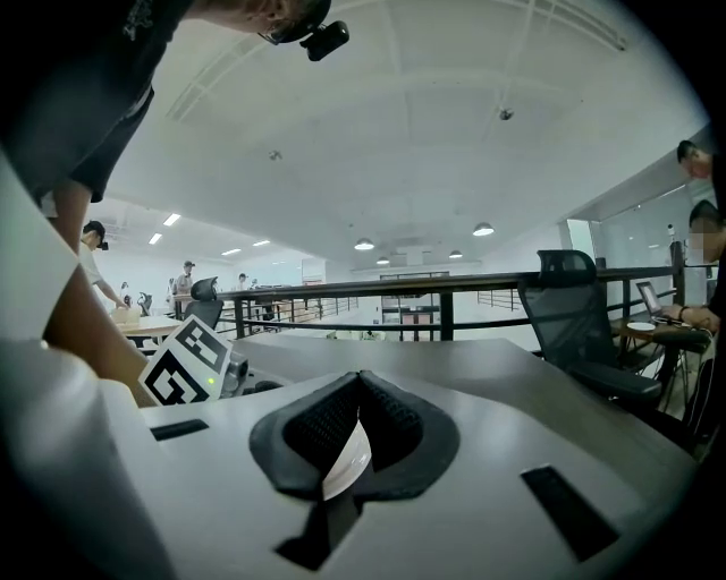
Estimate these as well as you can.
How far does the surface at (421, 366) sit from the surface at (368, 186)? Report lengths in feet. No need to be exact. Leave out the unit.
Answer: 13
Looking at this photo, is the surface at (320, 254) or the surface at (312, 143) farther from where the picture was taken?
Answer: surface at (320, 254)
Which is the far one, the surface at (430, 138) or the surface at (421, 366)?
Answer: surface at (430, 138)
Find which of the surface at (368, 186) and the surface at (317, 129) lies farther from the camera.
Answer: surface at (368, 186)
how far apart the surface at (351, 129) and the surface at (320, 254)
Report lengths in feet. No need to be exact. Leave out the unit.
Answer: 12
